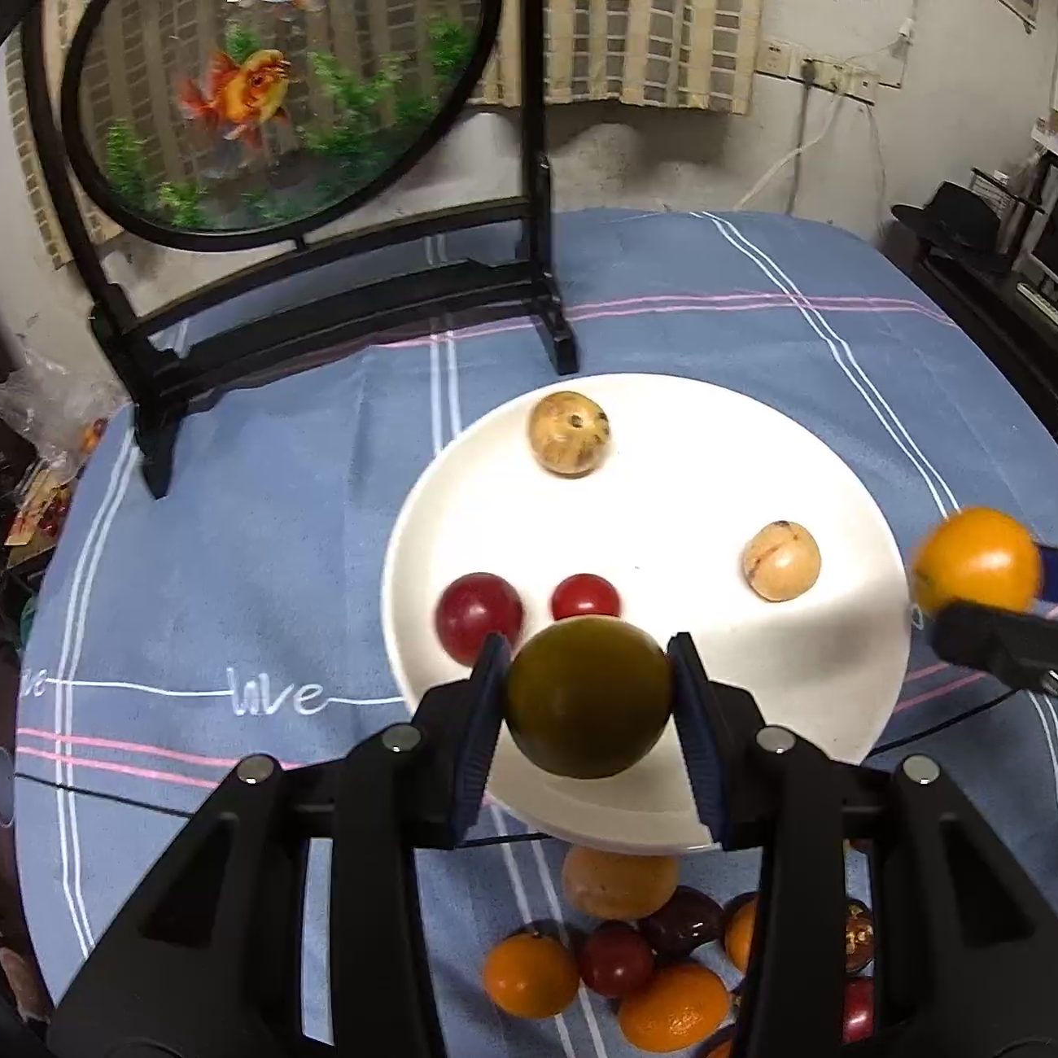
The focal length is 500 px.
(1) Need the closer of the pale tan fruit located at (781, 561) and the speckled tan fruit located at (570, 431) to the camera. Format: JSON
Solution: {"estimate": "pale tan fruit"}
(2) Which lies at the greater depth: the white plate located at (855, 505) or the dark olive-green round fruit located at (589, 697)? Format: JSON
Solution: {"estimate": "white plate"}
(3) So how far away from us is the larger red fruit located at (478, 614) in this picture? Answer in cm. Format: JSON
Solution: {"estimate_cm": 19.6}
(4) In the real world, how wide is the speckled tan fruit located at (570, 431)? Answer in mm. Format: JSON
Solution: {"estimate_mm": 45}
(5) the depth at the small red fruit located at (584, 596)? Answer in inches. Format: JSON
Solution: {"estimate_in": 8.4}
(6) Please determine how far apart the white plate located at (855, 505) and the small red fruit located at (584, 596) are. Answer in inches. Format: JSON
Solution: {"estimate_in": 6.3}
